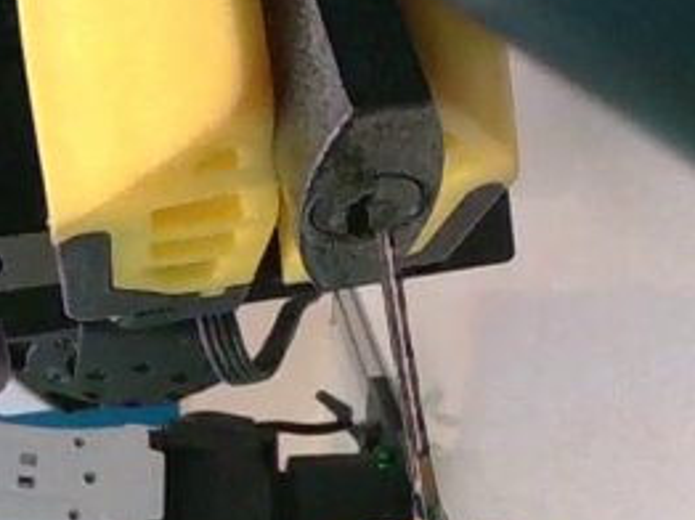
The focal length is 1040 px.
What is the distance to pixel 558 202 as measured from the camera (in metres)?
0.357

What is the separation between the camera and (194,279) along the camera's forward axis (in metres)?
0.139

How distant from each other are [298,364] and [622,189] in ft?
1.985

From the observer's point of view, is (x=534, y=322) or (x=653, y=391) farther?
(x=534, y=322)

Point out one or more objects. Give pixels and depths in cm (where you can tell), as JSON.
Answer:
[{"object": "padlock", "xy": [364, 147], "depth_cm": 9.2}, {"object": "key", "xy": [412, 386]}]

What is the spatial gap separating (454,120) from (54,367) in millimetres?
218

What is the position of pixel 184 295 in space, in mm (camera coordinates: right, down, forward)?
(-22, 5, 146)

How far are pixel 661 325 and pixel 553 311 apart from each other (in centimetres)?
8.6

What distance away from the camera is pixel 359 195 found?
10.0 cm

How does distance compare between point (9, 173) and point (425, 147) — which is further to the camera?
point (9, 173)

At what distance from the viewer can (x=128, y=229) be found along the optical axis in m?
0.116

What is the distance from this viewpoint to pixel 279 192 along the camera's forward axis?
0.365 ft

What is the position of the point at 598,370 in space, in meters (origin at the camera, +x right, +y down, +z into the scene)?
(0.078, 0.034, 0.321)

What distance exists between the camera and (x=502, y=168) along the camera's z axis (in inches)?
4.72

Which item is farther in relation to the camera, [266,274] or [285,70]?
[266,274]

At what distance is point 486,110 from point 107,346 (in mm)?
193

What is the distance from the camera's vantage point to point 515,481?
40.3 cm

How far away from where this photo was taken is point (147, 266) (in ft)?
0.425
